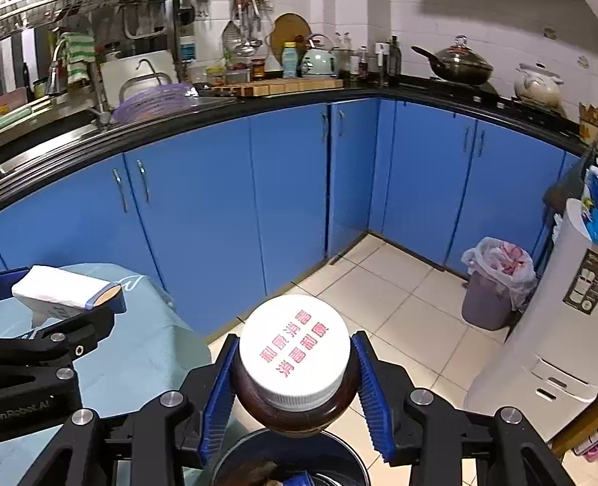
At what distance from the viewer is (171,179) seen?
0.738m

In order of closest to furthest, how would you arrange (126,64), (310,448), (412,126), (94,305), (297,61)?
(94,305) < (310,448) < (126,64) < (412,126) < (297,61)

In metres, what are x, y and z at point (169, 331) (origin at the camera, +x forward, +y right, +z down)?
(0.381, -0.174, 0.117)

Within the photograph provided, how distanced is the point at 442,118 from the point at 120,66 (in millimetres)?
1253

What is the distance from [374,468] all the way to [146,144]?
1042 mm

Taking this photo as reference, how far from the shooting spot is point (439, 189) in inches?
49.09

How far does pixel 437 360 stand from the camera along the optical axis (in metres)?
0.991

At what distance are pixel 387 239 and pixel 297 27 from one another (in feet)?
4.164

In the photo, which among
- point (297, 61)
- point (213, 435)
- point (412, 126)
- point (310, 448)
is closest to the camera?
point (213, 435)

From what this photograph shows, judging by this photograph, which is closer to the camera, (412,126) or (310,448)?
(310,448)

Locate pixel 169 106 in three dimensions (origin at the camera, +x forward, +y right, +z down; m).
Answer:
(0.816, -0.388, -0.420)

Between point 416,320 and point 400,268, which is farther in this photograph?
point 400,268

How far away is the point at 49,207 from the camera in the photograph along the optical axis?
0.517 meters

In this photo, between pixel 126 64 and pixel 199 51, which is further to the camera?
pixel 199 51

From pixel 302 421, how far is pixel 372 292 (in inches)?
50.20

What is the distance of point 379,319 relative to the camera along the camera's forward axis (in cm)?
117.7

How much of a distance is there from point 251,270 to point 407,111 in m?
0.928

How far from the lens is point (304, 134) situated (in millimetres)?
1029

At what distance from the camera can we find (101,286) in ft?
0.500

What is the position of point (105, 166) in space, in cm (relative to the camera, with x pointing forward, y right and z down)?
(59.5, -43.9, -18.0)

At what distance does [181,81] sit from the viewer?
1.060 metres

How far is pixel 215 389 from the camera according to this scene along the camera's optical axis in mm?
80

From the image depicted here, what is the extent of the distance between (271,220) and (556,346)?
0.955m
